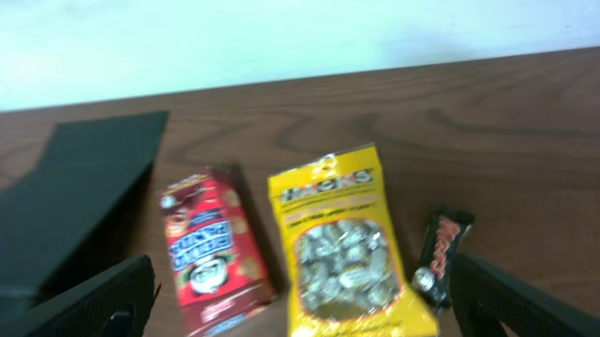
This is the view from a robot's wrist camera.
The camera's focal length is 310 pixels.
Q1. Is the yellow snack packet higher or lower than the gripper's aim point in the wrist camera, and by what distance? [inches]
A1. down 4.6

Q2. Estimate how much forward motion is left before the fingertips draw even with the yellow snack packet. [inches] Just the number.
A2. 3.9

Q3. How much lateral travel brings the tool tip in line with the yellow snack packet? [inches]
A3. right 1.7

